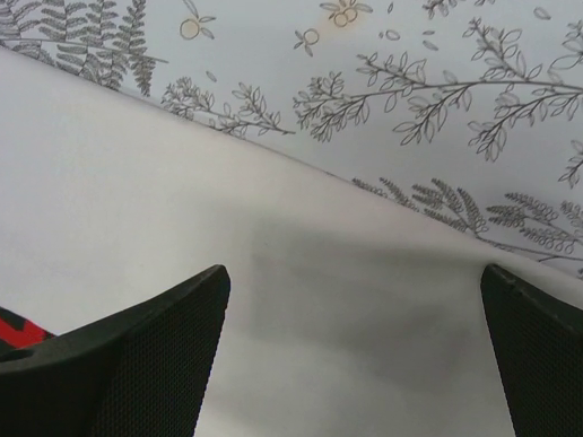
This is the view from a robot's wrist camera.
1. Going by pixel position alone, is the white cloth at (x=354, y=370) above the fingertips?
nope
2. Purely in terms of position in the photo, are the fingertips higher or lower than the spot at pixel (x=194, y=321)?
higher
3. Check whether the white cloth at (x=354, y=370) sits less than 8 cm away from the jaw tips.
yep
